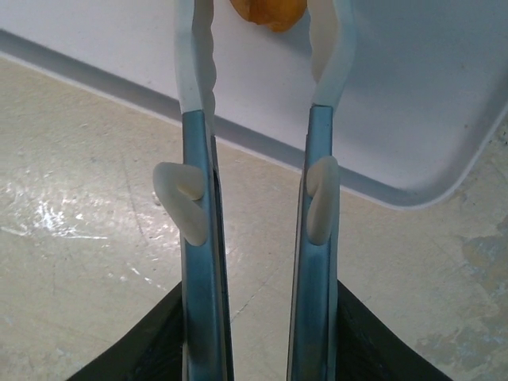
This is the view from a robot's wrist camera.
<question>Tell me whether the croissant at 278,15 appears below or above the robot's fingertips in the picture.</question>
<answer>Above.</answer>
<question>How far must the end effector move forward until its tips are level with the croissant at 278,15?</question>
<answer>Approx. 92 mm.</answer>
